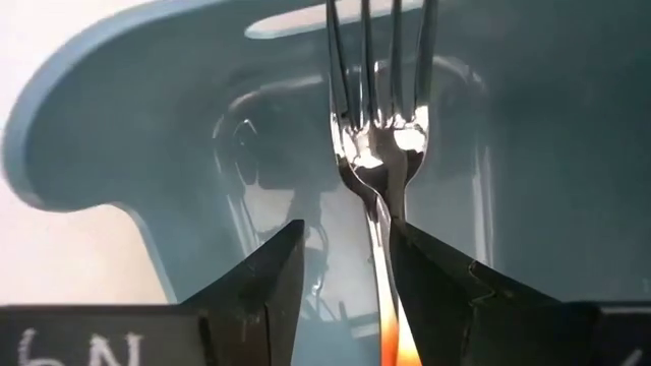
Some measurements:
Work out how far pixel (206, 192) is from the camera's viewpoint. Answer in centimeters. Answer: 14.1
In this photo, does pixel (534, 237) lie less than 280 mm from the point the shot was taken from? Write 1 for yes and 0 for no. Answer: 1
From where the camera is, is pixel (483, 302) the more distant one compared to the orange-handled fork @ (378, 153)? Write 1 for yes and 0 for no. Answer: 0
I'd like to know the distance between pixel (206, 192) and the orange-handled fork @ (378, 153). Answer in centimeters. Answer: 7.4
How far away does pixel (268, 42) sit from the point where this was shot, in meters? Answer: 0.119
